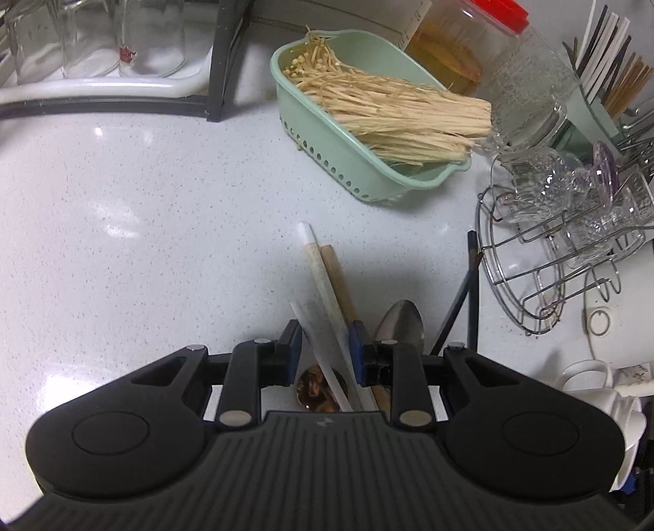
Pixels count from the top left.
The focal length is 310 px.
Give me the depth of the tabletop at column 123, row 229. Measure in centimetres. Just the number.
15.7
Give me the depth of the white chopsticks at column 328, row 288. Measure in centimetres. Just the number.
18.5
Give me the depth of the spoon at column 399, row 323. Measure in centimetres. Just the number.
16.7
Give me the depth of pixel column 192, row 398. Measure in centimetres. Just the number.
7.0
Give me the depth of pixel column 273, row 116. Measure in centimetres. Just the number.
22.2
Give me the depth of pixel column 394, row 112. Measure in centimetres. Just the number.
17.8
